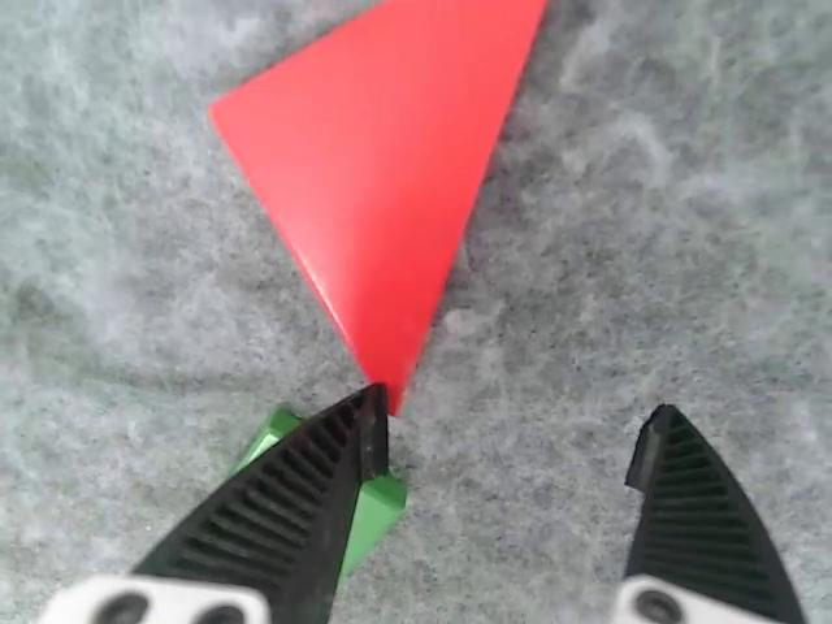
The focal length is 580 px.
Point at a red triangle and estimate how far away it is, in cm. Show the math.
Position in the image: (362, 139)
Edge pixels: (212, 113), (473, 207)
Size in the image = sqrt((473 - 212)**2 + (207 - 113)**2) = 277 px
True size ~ 5.0 cm
Distance from the camera = focal length * true size / size in the image = 580 * 5.0 / 277 = 10.5 cm
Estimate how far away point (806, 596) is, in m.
0.149
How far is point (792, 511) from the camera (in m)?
0.140
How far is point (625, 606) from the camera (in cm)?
7.3
